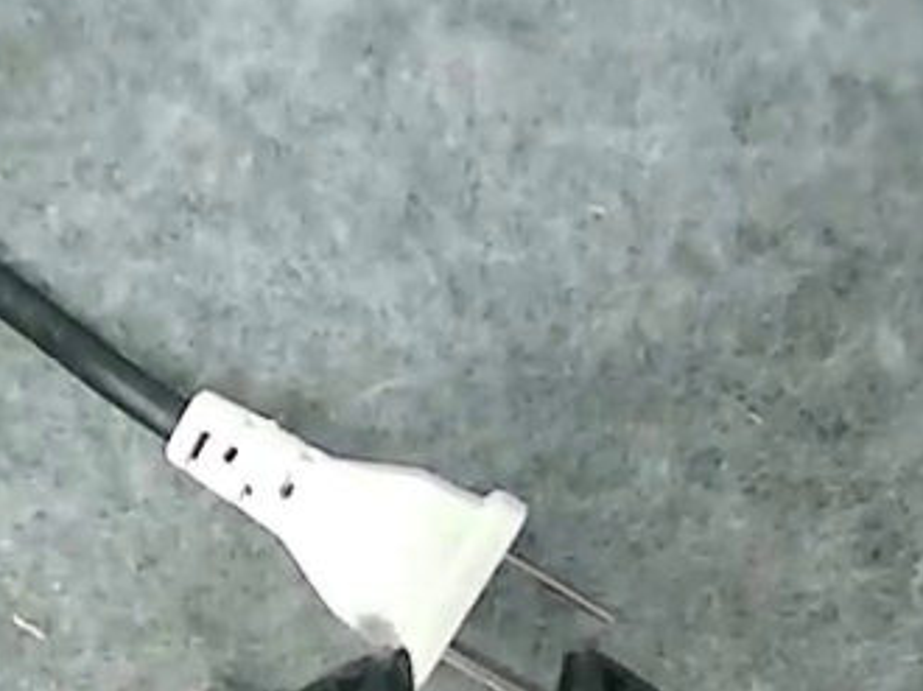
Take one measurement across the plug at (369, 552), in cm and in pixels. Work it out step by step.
True size ≈ 1.9 cm
Endpoints: (328, 602), (435, 473)
Size in pixels = √((435 - 328)² + (602 - 473)²) = 168 px
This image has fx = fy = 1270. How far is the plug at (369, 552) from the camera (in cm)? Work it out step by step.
Depth = focal length · true size / size in pixels = 1270 · 1.9 / 168 = 14.4 cm
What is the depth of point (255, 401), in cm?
15.1
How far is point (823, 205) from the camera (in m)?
0.151
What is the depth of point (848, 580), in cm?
15.7
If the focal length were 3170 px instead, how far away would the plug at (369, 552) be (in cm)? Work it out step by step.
Depth = focal length · true size / size in pixels = 3170 · 1.9 / 168 = 35.9 cm
